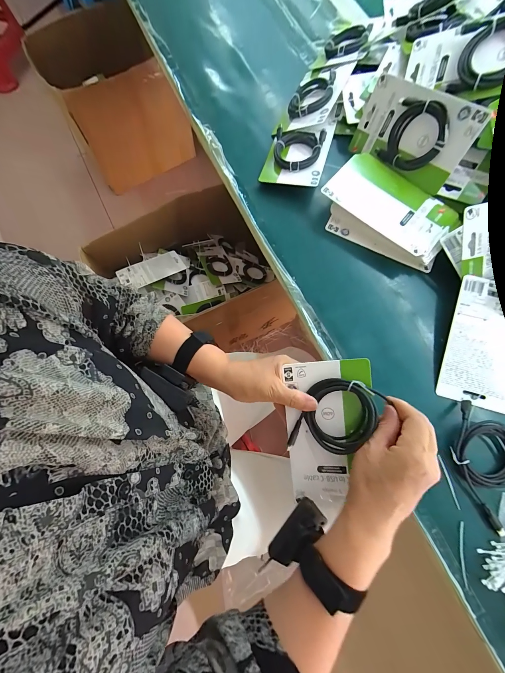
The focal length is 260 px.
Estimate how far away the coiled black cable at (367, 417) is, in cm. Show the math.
Endpoints: (356, 380), (327, 451)
Physical size ≈ 8.7 cm
Size in pixels = sqrt((356 - 327)^2 + (451 - 380)^2) = 77 px
Depth = focal length * physical size / size in pixels = 260 * 8.7 / 77 = 29.4 cm
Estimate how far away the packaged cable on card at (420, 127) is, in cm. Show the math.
Endpoints: (367, 101), (465, 155)
Physical size ≈ 17.4 cm
Size in pixels = sqrt((465 - 367)^2 + (155 - 101)^2) = 112 px
Depth = focal length * physical size / size in pixels = 260 * 17.4 / 112 = 40.4 cm
